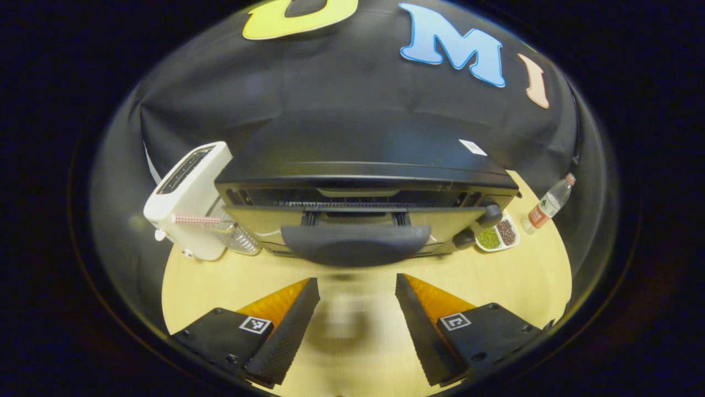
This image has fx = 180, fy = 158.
Looking through the camera, the spot at pixel column 439, row 104 is about 39.3 centimetres away.
Looking through the camera, the spot at pixel column 217, row 278 is about 23.9 centimetres away.
Looking through the camera, the spot at pixel column 291, row 162 is about 15.5 centimetres away.
Looking through the camera, the spot at pixel column 434, row 77 is about 33.1 centimetres away.
Looking through the camera, the spot at pixel column 429, row 150 is about 17.6 centimetres away.
Looking through the camera, the spot at pixel column 418, row 127 is about 23.4 centimetres away.
The picture puts the spot at pixel column 222, row 299 at a depth of 20.7 centimetres.
